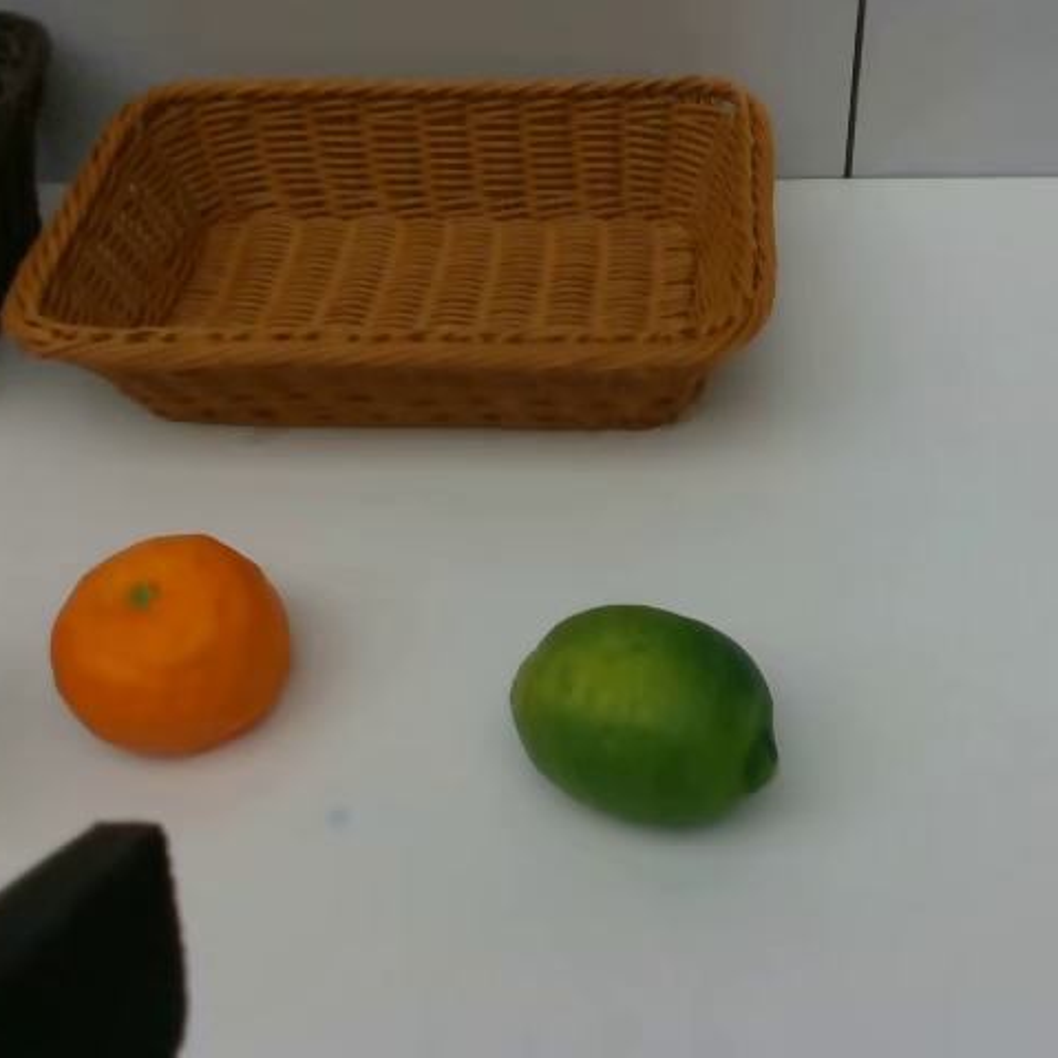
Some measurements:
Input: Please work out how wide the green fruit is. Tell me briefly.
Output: Probably around 3.3 inches.
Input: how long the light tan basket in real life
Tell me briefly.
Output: About 11.6 inches.
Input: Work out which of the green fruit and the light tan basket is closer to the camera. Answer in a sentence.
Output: The green fruit is the nearer one.
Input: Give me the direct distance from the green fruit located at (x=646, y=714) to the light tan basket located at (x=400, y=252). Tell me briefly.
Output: Looks like 13.0 inches.
